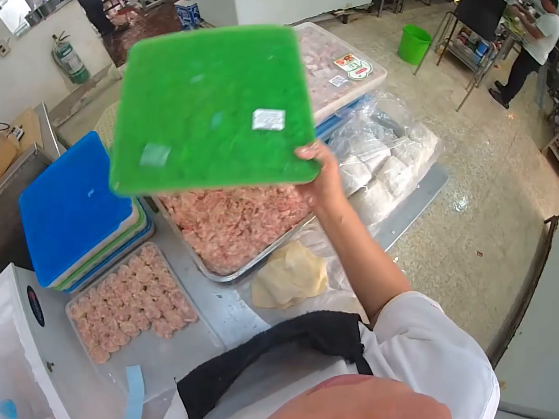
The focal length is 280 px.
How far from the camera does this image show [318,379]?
232 mm

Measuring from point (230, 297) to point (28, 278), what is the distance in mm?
586

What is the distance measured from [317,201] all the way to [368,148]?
0.31m

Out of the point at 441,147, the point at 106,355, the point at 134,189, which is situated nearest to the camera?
the point at 134,189

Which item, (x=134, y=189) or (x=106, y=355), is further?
(x=106, y=355)

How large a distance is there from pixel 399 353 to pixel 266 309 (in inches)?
14.19

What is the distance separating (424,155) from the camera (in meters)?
0.61

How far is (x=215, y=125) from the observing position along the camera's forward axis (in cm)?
36.6

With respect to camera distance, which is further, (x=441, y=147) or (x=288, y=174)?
(x=441, y=147)

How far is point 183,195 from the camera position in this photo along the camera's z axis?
0.56m

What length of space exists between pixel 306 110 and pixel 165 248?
16.49 inches

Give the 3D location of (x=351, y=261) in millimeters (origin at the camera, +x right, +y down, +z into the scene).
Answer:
(107, 74, 388)

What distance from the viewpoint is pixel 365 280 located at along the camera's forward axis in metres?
0.39

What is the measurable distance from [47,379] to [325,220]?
68.2 cm

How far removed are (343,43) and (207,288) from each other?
0.73m

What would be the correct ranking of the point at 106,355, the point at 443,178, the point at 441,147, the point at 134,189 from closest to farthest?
1. the point at 134,189
2. the point at 106,355
3. the point at 441,147
4. the point at 443,178

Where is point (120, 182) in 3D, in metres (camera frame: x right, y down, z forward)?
(-0.223, -0.041, 0.342)

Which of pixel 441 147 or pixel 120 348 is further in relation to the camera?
pixel 441 147

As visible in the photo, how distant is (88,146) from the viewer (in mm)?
522

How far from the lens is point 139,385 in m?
0.45

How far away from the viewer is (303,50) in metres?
0.64

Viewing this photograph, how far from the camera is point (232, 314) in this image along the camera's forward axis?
534 millimetres

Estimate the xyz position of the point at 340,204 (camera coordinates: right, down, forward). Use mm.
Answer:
(86, -8, 377)
